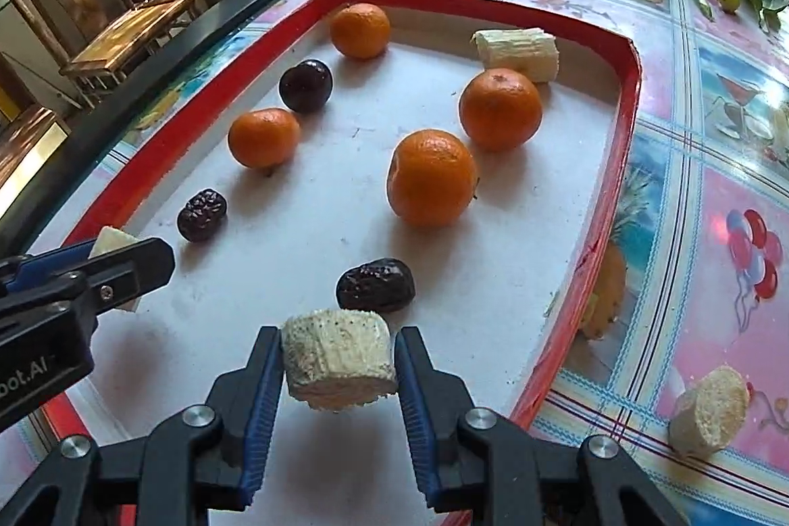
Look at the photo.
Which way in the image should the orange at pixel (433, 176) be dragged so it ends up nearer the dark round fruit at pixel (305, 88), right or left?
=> Left
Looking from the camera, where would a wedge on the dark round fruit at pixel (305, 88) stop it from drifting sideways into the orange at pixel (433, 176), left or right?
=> Right
